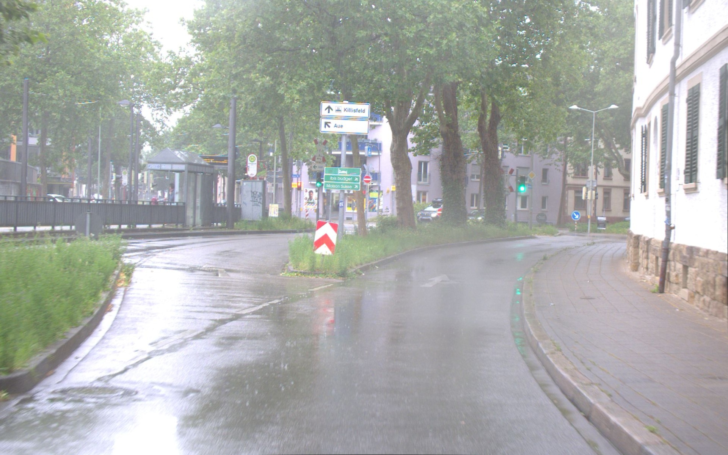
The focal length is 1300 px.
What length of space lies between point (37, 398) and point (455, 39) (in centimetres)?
2906

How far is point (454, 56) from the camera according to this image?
133 feet

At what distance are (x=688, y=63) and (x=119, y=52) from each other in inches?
2401

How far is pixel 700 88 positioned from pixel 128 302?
32.7ft

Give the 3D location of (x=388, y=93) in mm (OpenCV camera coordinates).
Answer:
(849, -4041, 40855)

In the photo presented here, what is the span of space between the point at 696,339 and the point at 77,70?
67.5m

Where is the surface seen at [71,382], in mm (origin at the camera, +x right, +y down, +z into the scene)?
(-2413, 1318, 10790)

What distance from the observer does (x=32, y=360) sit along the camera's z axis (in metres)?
10.9

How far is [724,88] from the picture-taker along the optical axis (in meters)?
18.8

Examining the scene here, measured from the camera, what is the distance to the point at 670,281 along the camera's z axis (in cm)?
2430

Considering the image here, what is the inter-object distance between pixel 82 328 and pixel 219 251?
21996 mm

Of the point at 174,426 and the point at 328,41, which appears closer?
the point at 174,426

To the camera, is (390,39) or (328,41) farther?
(390,39)

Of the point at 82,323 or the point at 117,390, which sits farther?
the point at 82,323

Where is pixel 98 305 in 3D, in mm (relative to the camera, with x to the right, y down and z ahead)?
(-3229, 1010, 15936)

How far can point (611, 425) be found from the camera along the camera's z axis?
351 inches

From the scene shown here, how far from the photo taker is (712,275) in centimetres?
1887

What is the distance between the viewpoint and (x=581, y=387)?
1090cm

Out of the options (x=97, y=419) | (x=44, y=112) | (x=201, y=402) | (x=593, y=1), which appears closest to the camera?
(x=97, y=419)

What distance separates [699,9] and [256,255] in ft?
54.7

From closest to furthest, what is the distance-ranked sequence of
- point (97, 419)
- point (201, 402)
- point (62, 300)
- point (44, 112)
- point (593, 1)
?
point (97, 419) < point (201, 402) < point (62, 300) < point (593, 1) < point (44, 112)

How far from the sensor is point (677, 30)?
25160 mm

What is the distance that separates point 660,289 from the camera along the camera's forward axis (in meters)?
23.4
